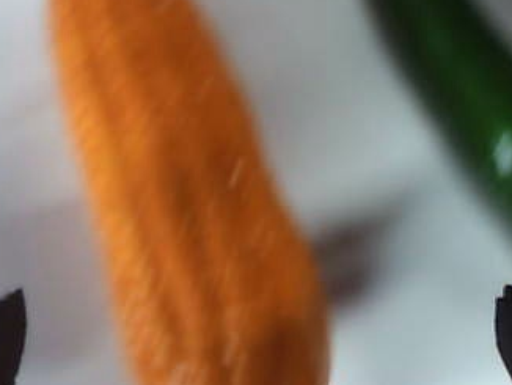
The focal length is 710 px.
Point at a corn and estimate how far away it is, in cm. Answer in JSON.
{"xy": [189, 261], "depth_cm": 15.1}
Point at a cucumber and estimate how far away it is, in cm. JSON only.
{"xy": [487, 106], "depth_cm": 18.3}
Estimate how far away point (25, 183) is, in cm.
21.2
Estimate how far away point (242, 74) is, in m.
0.218
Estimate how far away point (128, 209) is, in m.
0.155
